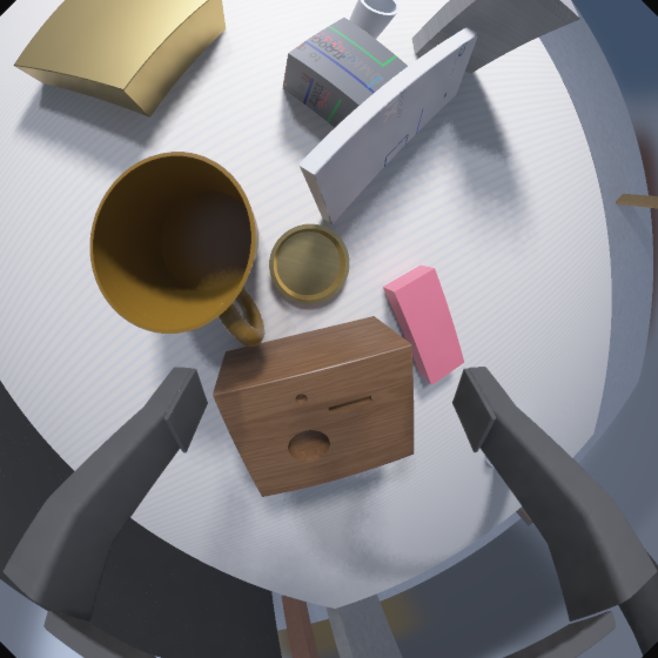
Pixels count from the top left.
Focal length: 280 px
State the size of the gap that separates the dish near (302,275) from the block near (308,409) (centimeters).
2
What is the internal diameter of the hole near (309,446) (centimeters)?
3
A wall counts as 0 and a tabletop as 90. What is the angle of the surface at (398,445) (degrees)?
90
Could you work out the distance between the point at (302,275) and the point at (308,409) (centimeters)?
10
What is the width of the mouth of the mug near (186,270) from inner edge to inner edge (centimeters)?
7
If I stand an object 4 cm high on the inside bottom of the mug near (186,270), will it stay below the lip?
Yes
